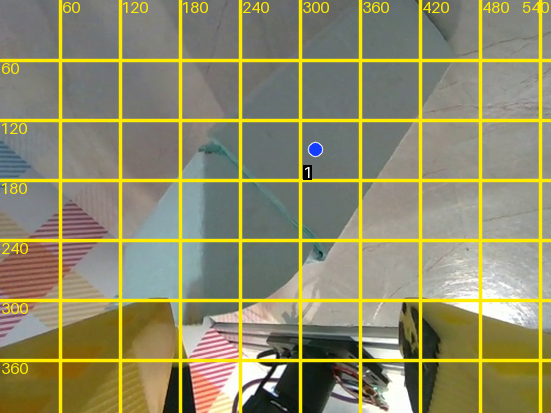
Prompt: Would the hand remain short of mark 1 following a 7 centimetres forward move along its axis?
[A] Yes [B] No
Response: [B] No

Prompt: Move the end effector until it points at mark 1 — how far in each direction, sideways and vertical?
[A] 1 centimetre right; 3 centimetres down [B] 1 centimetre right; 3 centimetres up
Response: [B] 1 centimetre right; 3 centimetres up

